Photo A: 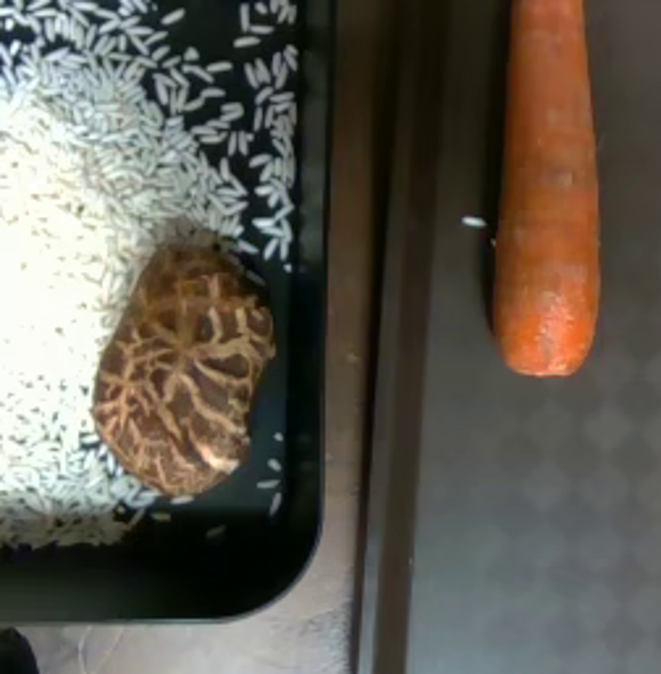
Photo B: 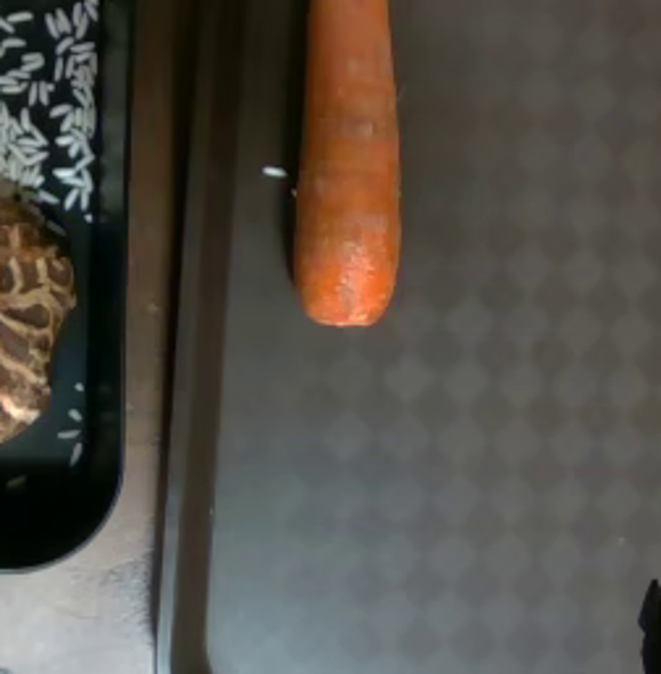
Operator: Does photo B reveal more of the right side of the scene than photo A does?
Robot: yes
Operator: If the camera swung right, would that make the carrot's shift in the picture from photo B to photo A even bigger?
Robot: no
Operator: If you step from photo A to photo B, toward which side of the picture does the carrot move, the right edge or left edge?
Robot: left edge
